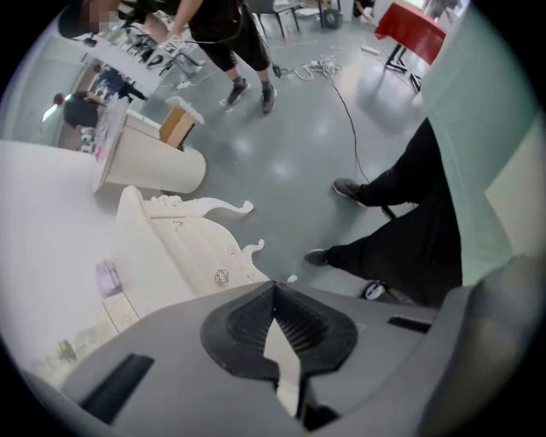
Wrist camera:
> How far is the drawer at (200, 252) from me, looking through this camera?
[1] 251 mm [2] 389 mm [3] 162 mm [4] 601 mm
1
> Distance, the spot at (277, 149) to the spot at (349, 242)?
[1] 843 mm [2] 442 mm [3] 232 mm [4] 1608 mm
1
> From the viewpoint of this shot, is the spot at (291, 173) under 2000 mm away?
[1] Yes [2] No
1
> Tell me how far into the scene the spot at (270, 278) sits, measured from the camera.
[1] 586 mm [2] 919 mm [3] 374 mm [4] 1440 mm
2
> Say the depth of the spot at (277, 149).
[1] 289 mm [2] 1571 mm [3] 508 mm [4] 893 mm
4
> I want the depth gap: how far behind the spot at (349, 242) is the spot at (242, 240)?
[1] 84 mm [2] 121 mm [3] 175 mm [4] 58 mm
3
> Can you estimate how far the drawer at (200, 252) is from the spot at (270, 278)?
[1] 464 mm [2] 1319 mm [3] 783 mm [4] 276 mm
3
